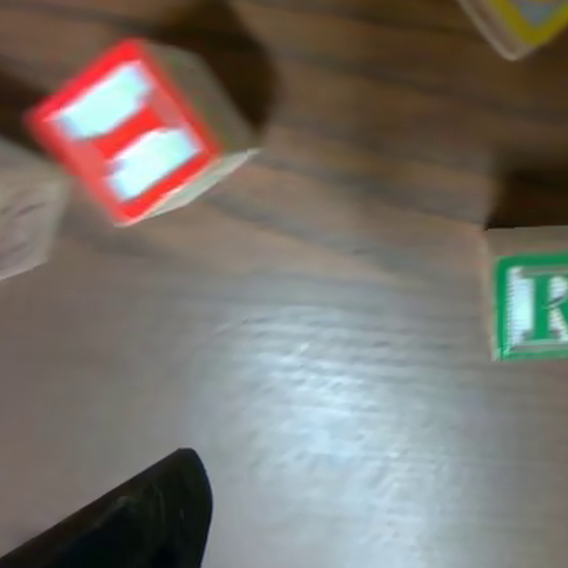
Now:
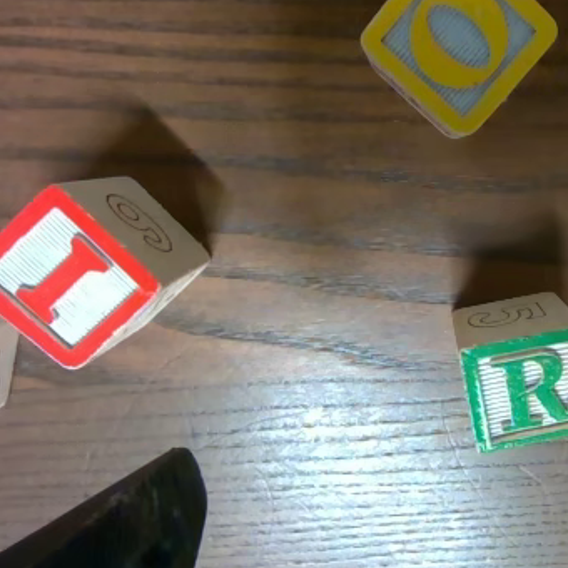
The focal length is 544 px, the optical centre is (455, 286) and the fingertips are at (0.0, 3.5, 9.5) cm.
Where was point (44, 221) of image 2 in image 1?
[120, 73]
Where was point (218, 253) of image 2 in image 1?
[268, 143]
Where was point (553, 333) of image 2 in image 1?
out of view
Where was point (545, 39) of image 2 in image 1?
out of view
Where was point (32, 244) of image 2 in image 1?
[105, 94]
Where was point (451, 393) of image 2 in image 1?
[469, 311]
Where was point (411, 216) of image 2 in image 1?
[456, 132]
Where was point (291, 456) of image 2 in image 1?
[308, 353]
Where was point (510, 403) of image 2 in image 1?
[533, 316]
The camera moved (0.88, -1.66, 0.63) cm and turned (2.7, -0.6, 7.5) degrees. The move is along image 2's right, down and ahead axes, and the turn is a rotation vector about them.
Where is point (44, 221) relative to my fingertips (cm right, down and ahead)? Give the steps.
In image 1: (120, 73)
Lens distortion: small
With the camera's turn undone = (120, 73) rotated by (-2.7, 0.6, -7.5) degrees = (110, 147)
Disparity in y = 147 − 221 = -74 px
Pixels from centre = 147 − 286 = -139 px
Depth = (focal length × move down − pixels from centre × move ahead) / disparity = (544 × (-1.66) − (-139) × 0.63) / (-74) = (-903.04 − (-87.57)) / (-74) = -815.47 / (-74) = 11.0 cm
Right of the camera = (x − centre x) × depth / focal length = (44 − 455) × 11.0 / 544 = -8.3 cm
Down from the camera = (y − centre y) × depth / focal length = (221 − 286) × 11.0 / 544 = -1.3 cm
From the fingertips = (right, down, depth) − fingertips = (-8.3, -1.3, 11.0) − (0.0, 3.5, 9.5) = (-8.3, -4.8, 1.5) cm
Between the fingers? no
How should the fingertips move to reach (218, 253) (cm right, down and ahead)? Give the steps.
In image 1: (268, 143)
Lens distortion: small
With the camera's turn undone = (268, 143) rotated by (-2.7, 0.6, -7.5) degrees = (261, 195)
Disparity in y = 195 − 253 = -58 px
Pixels from centre = 195 − 286 = -91 px
Depth = (focal length × move down − pixels from centre × move ahead) / disparity = (544 × (-1.66) − (-91) × 0.63) / (-58) = (-903.04 − (-57.33)) / (-58) = -845.71 / (-58) = 14.6 cm
Right of the camera = (x − centre x) × depth / focal length = (218 − 455) × 14.6 / 544 = -6.4 cm
Down from the camera = (y − centre y) × depth / focal length = (253 − 286) × 14.6 / 544 = -0.9 cm
From the fingertips = (right, down, depth) − fingertips = (-6.4, -0.9, 14.6) − (0.0, 3.5, 9.5) = (-6.4, -4.4, 5.1) cm
Between the fingers? no
